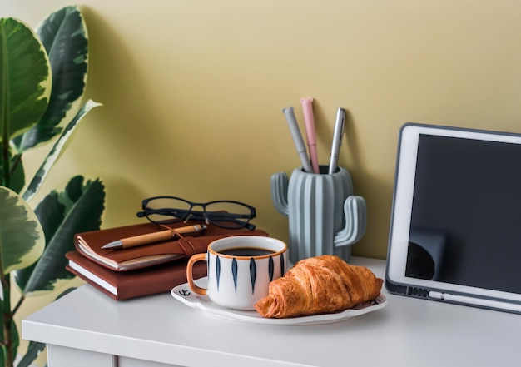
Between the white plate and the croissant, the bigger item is the white plate.
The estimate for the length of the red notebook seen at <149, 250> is 0.225m.
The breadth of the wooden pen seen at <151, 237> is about 0.011m.
